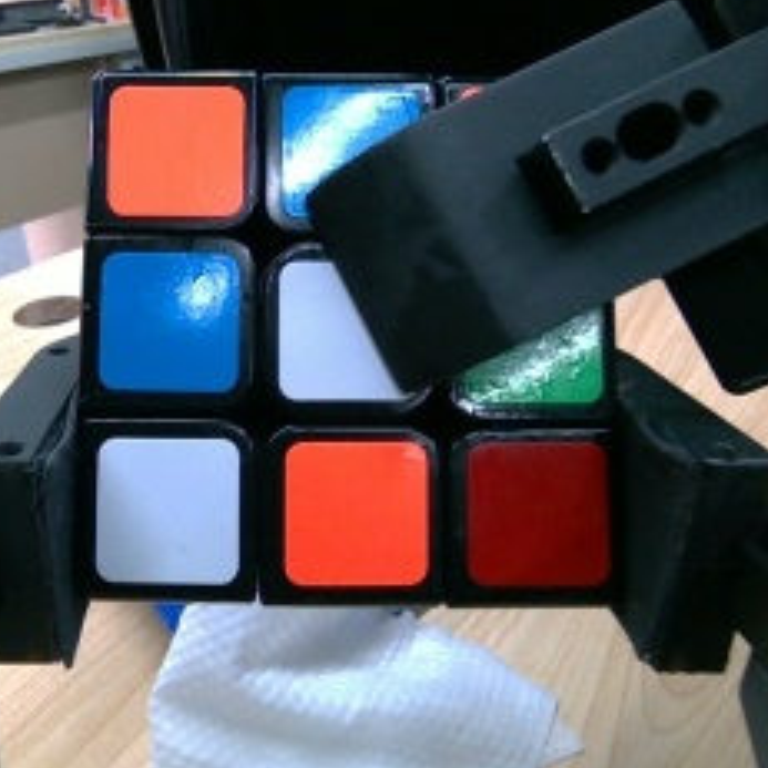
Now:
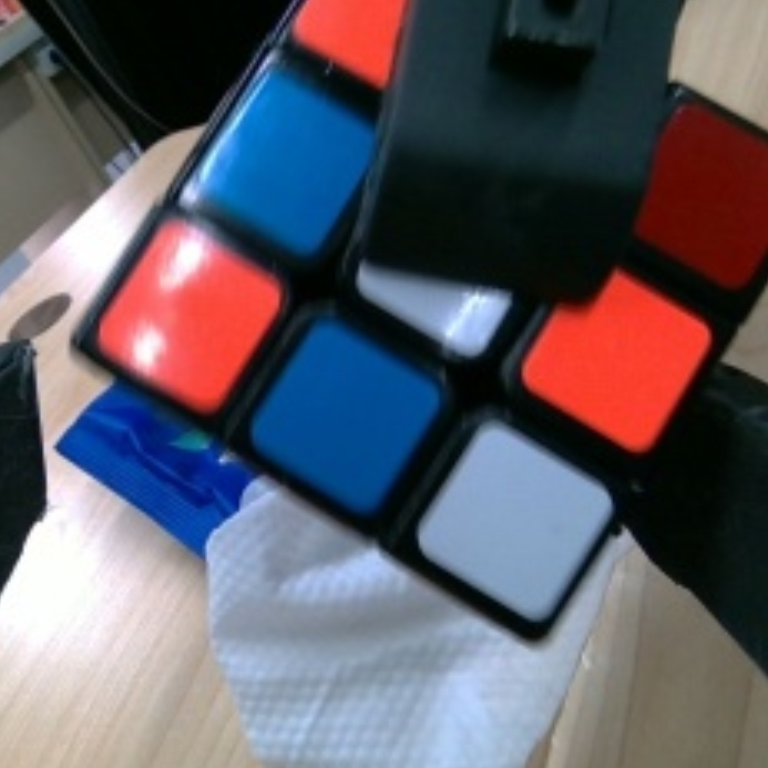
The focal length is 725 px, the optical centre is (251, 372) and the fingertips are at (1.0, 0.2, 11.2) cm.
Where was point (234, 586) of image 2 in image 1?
[200, 658]
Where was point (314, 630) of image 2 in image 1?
[253, 725]
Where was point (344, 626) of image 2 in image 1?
[281, 733]
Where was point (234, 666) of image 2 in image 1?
[165, 732]
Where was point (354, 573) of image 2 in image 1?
[310, 688]
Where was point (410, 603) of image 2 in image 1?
[348, 736]
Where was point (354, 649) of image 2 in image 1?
[281, 759]
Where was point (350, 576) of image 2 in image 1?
[306, 690]
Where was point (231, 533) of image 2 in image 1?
[217, 609]
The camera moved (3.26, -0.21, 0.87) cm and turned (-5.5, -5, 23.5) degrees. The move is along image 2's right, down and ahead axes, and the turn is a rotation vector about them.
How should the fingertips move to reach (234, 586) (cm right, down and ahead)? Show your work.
Same point in image 1: (200, 658)
Lens distortion: small
Without the rotation = (200, 658) rotated by (5.5, 5, -23.5) degrees = (363, 567)
Shift in x = 363 - 234 = 129 px
Pixels from centre = 363 - 251 = 112 px
Depth = (focal length · move right - pixels from centre · move ahead) / shift = (725 · 3.26 - 112 · 0.87) / 129 = (2363.5 - 97.44) / 129 = 2266.06 / 129 = 17.6 cm
Right of the camera = (x - centre x) · depth / focal length = (234 - 251) · 17.6 / 725 = -0.4 cm
Down from the camera = (y - centre y) · depth / focal length = (586 - 372) · 17.6 / 725 = 5.2 cm
From the fingertips = (right, down, depth) - fingertips = (-0.4, 5.2, 17.6) - (1.0, 0.2, 11.2) = (-1.4, 5.0, 6.4) cm
Between the fingers? no
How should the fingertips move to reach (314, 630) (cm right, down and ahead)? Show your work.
Same point in image 1: (253, 725)
Lens distortion: small
Without the rotation = (253, 725) rotated by (5.5, 5, -23.5) degrees = (437, 607)
Shift in x = 437 - 314 = 123 px
Pixels from centre = 437 - 251 = 186 px
Depth = (focal length · move right - pixels from centre · move ahead) / shift = (725 · 3.26 - 186 · 0.87) / 123 = (2363.5 - 161.82) / 123 = 2201.68 / 123 = 17.9 cm
Right of the camera = (x - centre x) · depth / focal length = (314 - 251) · 17.9 / 725 = 1.6 cm
Down from the camera = (y - centre y) · depth / focal length = (630 - 372) · 17.9 / 725 = 6.4 cm
From the fingertips = (right, down, depth) - fingertips = (1.6, 6.4, 17.9) - (1.0, 0.2, 11.2) = (0.6, 6.2, 6.7) cm
Between the fingers? no
